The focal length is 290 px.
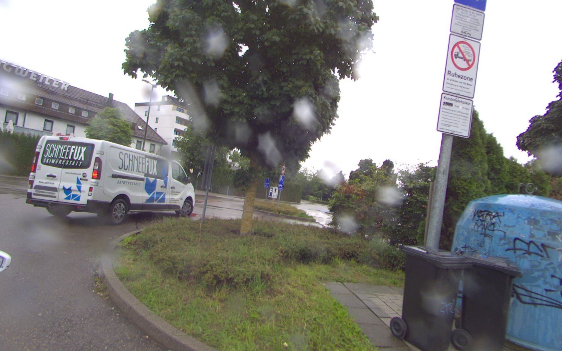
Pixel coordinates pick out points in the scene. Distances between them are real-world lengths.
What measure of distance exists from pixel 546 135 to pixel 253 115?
989 centimetres

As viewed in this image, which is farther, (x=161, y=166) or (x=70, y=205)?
(x=161, y=166)

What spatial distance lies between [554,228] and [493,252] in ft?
1.96

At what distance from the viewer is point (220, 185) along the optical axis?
32555 mm

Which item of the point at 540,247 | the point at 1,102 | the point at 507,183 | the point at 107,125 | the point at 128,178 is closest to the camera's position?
the point at 540,247

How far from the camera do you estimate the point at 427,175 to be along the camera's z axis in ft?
24.4

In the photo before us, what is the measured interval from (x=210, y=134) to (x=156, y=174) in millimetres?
4185

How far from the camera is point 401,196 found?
301 inches

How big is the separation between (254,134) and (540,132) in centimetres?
954

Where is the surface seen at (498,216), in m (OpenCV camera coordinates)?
(2.48, 0.36, 3.32)

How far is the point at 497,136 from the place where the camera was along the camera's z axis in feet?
15.1

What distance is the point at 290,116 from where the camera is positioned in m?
4.66

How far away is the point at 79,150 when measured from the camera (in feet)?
21.4

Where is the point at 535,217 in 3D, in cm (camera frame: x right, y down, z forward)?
(270, 35, 308)

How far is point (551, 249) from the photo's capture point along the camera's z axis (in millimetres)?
2932

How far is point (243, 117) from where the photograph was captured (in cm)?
461

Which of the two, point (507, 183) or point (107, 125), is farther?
point (107, 125)

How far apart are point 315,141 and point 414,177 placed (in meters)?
3.24

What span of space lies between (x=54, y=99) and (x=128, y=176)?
44.9 meters

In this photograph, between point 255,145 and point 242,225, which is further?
point 242,225

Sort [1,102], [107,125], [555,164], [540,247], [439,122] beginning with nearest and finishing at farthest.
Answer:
1. [540,247]
2. [439,122]
3. [555,164]
4. [107,125]
5. [1,102]

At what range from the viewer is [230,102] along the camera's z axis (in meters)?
4.51

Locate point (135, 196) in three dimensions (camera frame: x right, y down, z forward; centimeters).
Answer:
(-394, 35, 776)
